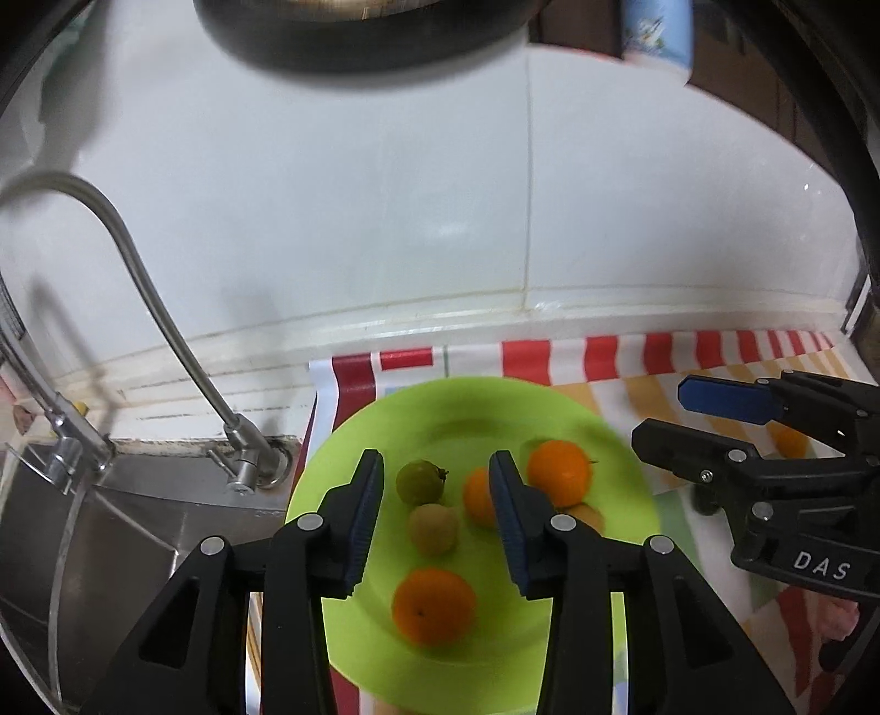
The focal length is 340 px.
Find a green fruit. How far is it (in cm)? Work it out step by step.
Position in the image: (419, 480)
Edge pixels: (396, 477), (443, 489)
Size in pixels = sqrt((443 - 396)**2 + (489 - 477)**2) = 49 px
Real size ~ 2.7 cm
Distance = focal length * real size / size in pixels = 340 * 2.7 / 49 = 18.7 cm
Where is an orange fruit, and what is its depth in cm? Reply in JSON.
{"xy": [435, 604], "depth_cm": 12.6}
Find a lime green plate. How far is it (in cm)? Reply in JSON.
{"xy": [454, 423], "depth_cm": 23.3}
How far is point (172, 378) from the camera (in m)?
0.27
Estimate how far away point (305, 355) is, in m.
0.27
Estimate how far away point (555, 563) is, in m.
0.07
